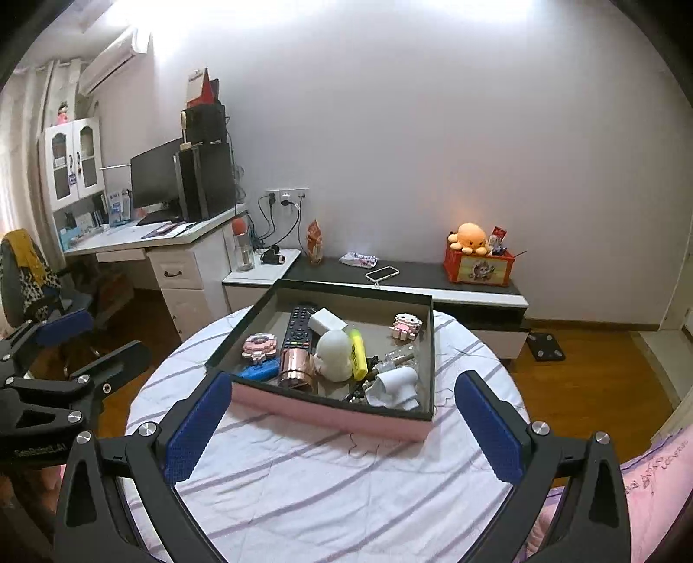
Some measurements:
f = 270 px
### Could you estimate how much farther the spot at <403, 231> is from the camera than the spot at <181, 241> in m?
The gap is 0.39 meters.

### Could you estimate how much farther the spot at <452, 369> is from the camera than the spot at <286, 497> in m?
The gap is 0.14 meters.

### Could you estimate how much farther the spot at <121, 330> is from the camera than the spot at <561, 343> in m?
The gap is 0.28 meters.

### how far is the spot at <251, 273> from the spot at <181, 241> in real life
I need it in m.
Close to 0.39 meters.

